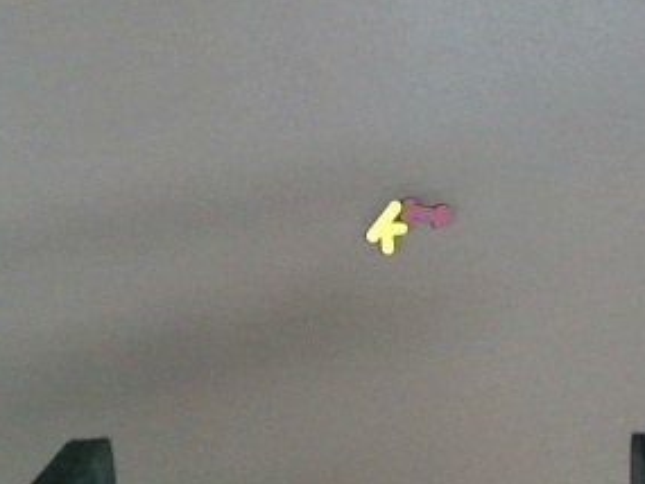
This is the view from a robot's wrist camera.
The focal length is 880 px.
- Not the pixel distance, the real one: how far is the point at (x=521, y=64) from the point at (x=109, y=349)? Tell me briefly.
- The point at (x=521, y=64) and the point at (x=109, y=349) are 34.8 cm apart.
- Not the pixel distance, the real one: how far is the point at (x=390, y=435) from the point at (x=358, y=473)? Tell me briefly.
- The point at (x=390, y=435) and the point at (x=358, y=473) are 3.6 cm apart.
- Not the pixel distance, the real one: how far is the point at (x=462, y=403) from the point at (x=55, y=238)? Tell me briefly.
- The point at (x=462, y=403) and the point at (x=55, y=238) are 30.5 cm apart.
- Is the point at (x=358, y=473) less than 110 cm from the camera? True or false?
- true
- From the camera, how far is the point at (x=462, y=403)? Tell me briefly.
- In this image, the depth of the point at (x=462, y=403) is roughly 62.8 cm.
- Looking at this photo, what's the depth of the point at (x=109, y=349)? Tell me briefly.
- In this image, the depth of the point at (x=109, y=349) is roughly 64.6 cm.
